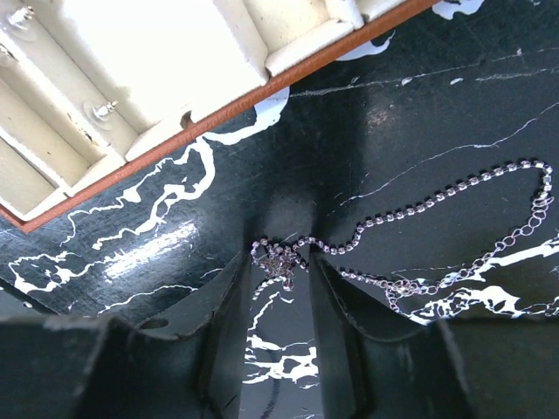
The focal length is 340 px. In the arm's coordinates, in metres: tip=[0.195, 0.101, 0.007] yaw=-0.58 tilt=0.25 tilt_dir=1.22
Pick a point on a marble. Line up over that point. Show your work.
Marble: at (449, 98)
Going straight down, the gripper lands at: (278, 257)
Gap right in the image ≈ 0.054 m
Gap up in the image ≈ 0.070 m
Image right, in the arm's axes = (cos(yaw), sin(yaw)) = (cos(-0.58), sin(-0.58)) = (0.836, -0.548)
Image up, in the arm's axes = (-sin(yaw), cos(yaw)) = (0.548, 0.836)
Move = gap right × image right + gap up × image up = 0.054 × (0.836, -0.548) + 0.070 × (0.548, 0.836) = (0.084, 0.029) m
Target = tip + move = (0.195, 0.101) + (0.084, 0.029) = (0.279, 0.130) m
Length of the move = √(0.084² + 0.029²) = 0.089 m
Lined up to begin with (within 0.02 m)? 0.089 ≥ 0.02, so no
